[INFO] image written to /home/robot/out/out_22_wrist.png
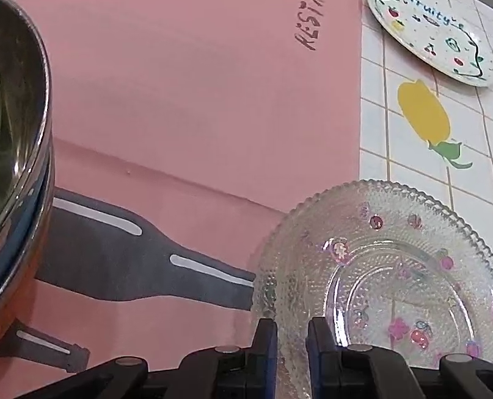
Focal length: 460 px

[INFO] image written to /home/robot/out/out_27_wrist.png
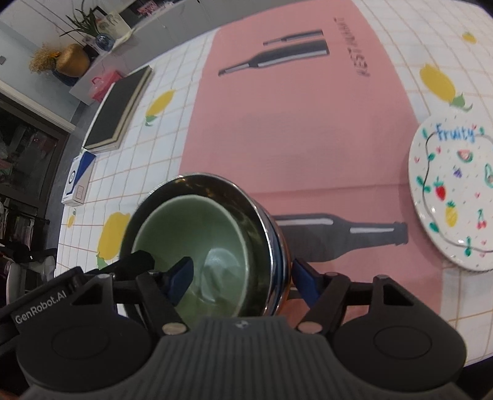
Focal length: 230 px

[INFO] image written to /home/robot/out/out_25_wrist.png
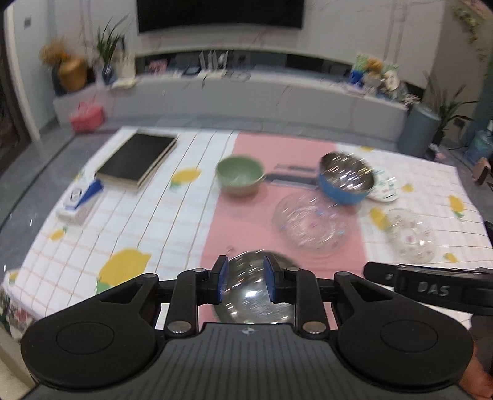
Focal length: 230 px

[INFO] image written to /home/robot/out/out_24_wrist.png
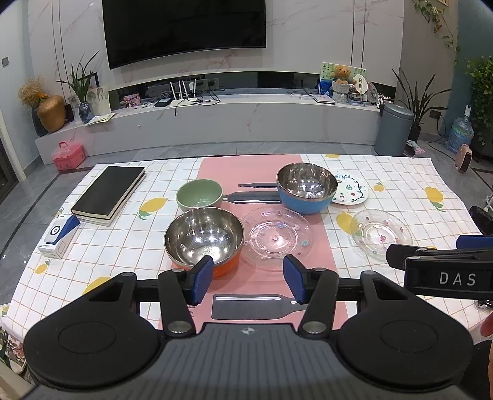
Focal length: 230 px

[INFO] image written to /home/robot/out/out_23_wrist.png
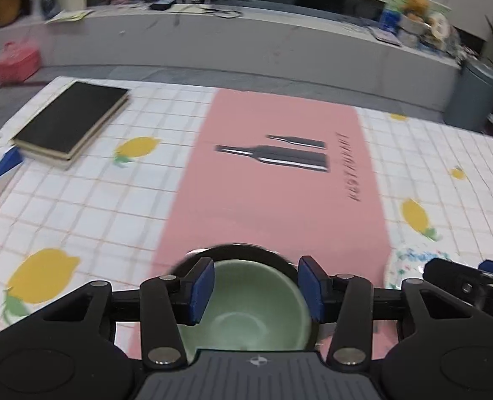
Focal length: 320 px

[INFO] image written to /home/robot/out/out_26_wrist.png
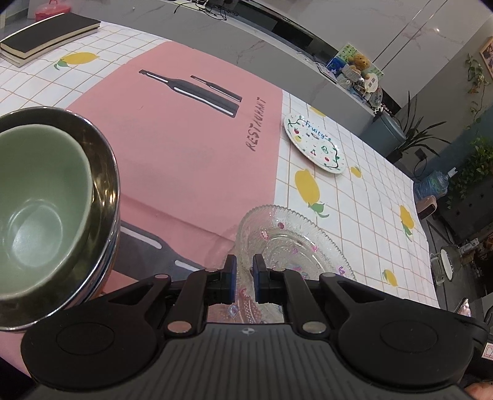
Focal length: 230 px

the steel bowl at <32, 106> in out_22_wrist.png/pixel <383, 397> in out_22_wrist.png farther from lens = steel bowl at <32, 106> in out_22_wrist.png
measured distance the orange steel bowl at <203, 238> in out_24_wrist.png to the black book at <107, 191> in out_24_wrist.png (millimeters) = 333
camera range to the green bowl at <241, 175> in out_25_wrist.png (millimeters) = 491
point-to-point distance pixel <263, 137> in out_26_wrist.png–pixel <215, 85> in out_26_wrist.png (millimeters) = 135
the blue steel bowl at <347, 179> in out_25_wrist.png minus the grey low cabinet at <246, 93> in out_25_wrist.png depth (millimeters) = -971
